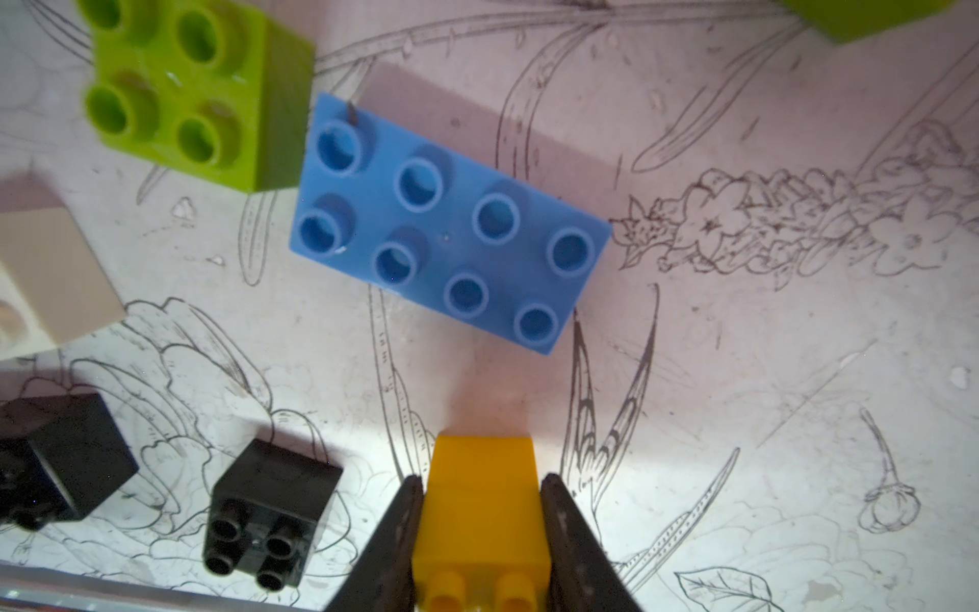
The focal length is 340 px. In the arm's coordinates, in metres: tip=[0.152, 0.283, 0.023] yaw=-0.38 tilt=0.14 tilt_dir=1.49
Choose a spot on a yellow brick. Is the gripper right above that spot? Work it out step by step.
Yellow brick: pixel (480, 509)
Going straight down, the gripper lands at: (483, 496)
Gap right in the picture: about -0.001 m
Gap up in the picture: about 0.004 m
Picture right, in the arm's axes = (cos(yaw), sin(yaw)) = (cos(-0.38), sin(-0.38)) = (0.929, -0.371)
Picture up, in the arm's axes = (-sin(yaw), cos(yaw)) = (0.371, 0.929)
Move = gap right * picture right + gap up * picture up = -0.001 * (0.929, -0.371) + 0.004 * (0.371, 0.929) = (0.001, 0.004) m
Goal = tip + move = (0.152, 0.283) + (0.001, 0.004) = (0.153, 0.287) m
Length of the move = sqrt(0.001^2 + 0.004^2) = 0.004 m
Lined up (within 0.02 m)? 0.004 < 0.02, so yes
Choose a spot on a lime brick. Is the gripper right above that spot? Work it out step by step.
Lime brick: pixel (197, 91)
Going straight down, the gripper lands at: (483, 496)
Gap right in the picture: about -0.055 m
Gap up in the picture: about 0.092 m
Picture right, in the arm's axes = (cos(yaw), sin(yaw)) = (cos(-0.38), sin(-0.38)) = (0.929, -0.371)
Picture up, in the arm's axes = (-sin(yaw), cos(yaw)) = (0.371, 0.929)
Move = gap right * picture right + gap up * picture up = -0.055 * (0.929, -0.371) + 0.092 * (0.371, 0.929) = (-0.017, 0.106) m
Goal = tip + move = (0.152, 0.283) + (-0.017, 0.106) = (0.135, 0.389) m
Length of the move = sqrt((-0.017)^2 + 0.106^2) = 0.107 m
Lined up (within 0.02 m)? 0.107 >= 0.02, so no
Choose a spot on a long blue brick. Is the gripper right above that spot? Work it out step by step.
Long blue brick: pixel (451, 229)
Going straight down, the gripper lands at: (483, 496)
Gap right in the picture: about -0.008 m
Gap up in the picture: about 0.068 m
Picture right, in the arm's axes = (cos(yaw), sin(yaw)) = (cos(-0.38), sin(-0.38)) = (0.929, -0.371)
Picture up, in the arm's axes = (-sin(yaw), cos(yaw)) = (0.371, 0.929)
Move = gap right * picture right + gap up * picture up = -0.008 * (0.929, -0.371) + 0.068 * (0.371, 0.929) = (0.018, 0.066) m
Goal = tip + move = (0.152, 0.283) + (0.018, 0.066) = (0.170, 0.349) m
Length of the move = sqrt(0.018^2 + 0.066^2) = 0.068 m
Lined up (within 0.02 m)? 0.068 >= 0.02, so no
